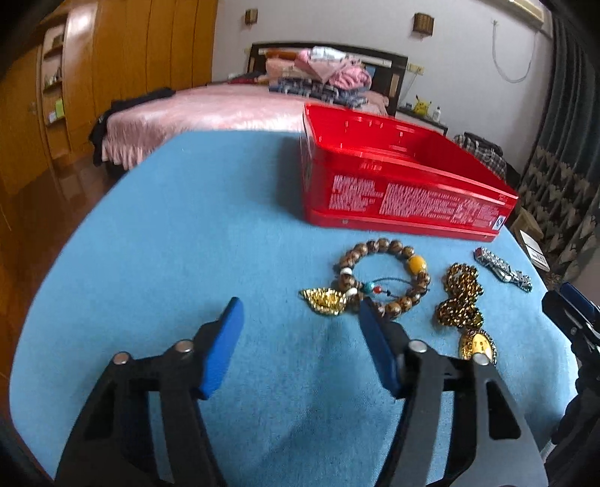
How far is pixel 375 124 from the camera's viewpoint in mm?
325

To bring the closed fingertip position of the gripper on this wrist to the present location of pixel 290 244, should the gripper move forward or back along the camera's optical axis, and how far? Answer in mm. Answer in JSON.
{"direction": "forward", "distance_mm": 43}

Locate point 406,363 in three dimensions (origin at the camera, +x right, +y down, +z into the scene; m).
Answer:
(0.037, 0.041, 0.067)

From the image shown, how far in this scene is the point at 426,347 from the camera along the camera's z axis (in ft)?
0.226

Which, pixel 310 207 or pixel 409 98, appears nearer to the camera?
pixel 310 207

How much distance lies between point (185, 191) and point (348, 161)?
0.546 feet

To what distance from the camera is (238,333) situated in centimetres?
10.4

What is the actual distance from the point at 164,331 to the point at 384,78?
2.461 meters

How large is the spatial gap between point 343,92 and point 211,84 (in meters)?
2.372

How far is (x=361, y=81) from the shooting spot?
3.670ft

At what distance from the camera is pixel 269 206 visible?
0.675 feet

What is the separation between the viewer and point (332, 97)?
112.5 cm

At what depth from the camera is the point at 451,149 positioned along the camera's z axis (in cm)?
28.9

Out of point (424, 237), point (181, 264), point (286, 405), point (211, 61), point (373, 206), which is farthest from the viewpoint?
point (211, 61)

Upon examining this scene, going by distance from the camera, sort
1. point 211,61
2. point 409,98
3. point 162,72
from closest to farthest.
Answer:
1. point 409,98
2. point 162,72
3. point 211,61

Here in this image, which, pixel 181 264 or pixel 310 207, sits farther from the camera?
pixel 310 207

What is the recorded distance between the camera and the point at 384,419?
0.087 metres

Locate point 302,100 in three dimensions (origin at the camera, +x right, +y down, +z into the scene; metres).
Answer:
(0.004, -0.774, 1.056)

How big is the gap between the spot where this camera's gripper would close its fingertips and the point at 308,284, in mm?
20

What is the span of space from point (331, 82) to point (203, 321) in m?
1.374

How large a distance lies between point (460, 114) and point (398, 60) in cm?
79.9

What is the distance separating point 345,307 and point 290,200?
0.121 m

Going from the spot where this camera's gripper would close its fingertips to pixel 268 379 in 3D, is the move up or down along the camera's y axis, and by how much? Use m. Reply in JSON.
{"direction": "down", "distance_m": 0.032}

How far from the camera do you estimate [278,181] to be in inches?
9.54

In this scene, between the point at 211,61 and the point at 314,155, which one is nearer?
the point at 314,155

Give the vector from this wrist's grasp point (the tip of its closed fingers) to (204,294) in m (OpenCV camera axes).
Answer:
(-0.060, -0.005, 0.002)

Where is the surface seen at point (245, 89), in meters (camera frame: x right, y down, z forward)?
(-0.433, -1.199, 1.430)
